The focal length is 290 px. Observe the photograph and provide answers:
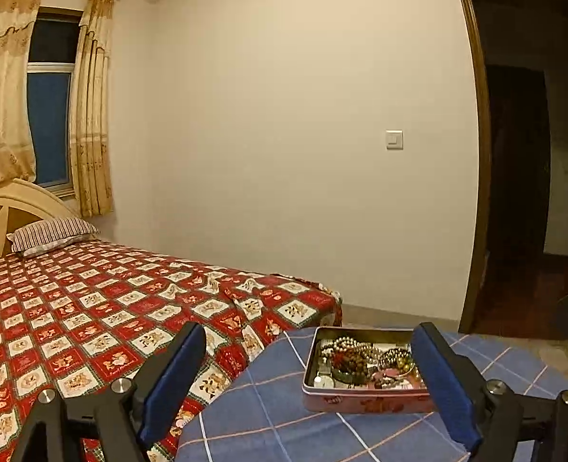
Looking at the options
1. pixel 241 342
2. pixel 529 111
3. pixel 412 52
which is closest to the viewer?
pixel 241 342

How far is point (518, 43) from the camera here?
185.3 cm

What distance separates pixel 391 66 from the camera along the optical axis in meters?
1.287

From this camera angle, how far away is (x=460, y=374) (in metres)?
0.075

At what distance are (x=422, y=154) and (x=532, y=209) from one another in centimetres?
204.1

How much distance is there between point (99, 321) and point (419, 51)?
1.725 metres

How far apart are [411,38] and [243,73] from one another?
3.457 ft

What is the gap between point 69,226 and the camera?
4.873 ft

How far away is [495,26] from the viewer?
6.326 ft

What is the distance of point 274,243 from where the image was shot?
185.1cm

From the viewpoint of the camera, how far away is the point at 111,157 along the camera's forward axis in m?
2.034

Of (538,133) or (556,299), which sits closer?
(556,299)

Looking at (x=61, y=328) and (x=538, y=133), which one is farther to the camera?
(x=538, y=133)

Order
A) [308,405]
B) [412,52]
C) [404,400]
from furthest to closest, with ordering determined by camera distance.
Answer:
[412,52]
[308,405]
[404,400]

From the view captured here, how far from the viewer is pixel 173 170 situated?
7.138 feet

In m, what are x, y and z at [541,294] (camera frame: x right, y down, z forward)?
(2.074, 0.491, 1.652)

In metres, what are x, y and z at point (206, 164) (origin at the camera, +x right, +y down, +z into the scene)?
(-0.551, -0.472, 2.000)

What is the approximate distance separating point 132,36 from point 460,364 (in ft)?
9.609

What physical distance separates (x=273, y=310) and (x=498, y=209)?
2832 mm

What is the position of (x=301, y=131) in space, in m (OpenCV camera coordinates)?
(0.094, -0.566, 1.611)

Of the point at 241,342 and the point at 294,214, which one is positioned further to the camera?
the point at 294,214

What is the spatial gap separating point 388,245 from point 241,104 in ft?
4.128

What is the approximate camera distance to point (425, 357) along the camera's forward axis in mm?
96
